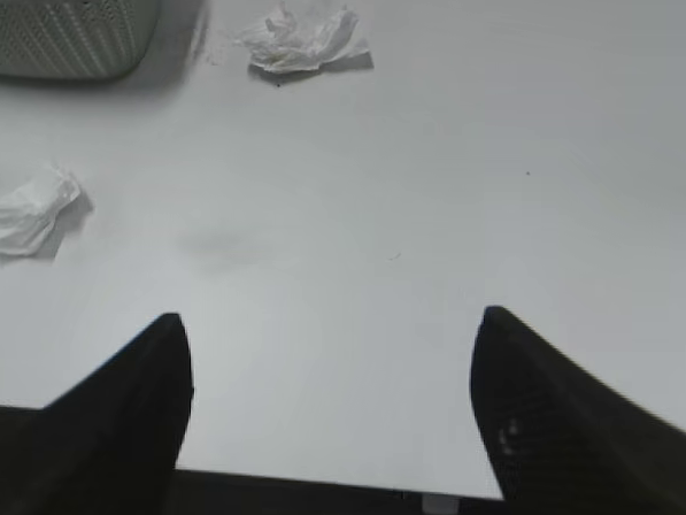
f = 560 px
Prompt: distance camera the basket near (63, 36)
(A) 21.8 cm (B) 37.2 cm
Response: (B) 37.2 cm

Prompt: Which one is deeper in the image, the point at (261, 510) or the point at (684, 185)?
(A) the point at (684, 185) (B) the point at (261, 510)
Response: (A) the point at (684, 185)

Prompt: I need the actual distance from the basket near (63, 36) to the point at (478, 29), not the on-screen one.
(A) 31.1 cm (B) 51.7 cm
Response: (A) 31.1 cm

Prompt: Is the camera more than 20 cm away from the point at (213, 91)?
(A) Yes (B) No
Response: (A) Yes

